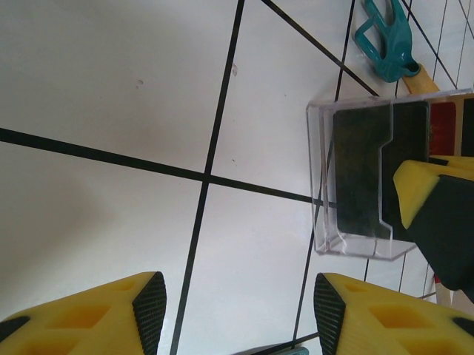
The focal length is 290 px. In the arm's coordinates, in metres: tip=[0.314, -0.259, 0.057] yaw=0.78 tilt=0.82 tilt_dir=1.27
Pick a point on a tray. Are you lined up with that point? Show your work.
Tray: at (363, 177)
Spot straight below the gripper: (163, 248)
Error right in the image ≈ 0.125 m
Error up in the image ≈ 0.025 m
Image right, in the arm's axes = (cos(yaw), sin(yaw)) = (cos(0.78), sin(0.78)) = (0.711, 0.703)
Image up, in the arm's axes = (-sin(yaw), cos(yaw)) = (-0.703, 0.711)
Move = error right * image right + error up * image up = 0.125 * (0.711, 0.703) + 0.025 * (-0.703, 0.711) = (0.071, 0.106) m
Goal = tip + move = (0.314, -0.259) + (0.071, 0.106) = (0.385, -0.153) m
Length of the move = sqrt(0.071^2 + 0.106^2) = 0.128 m
Lined up (within 0.02 m)? 0.128 >= 0.02, so no
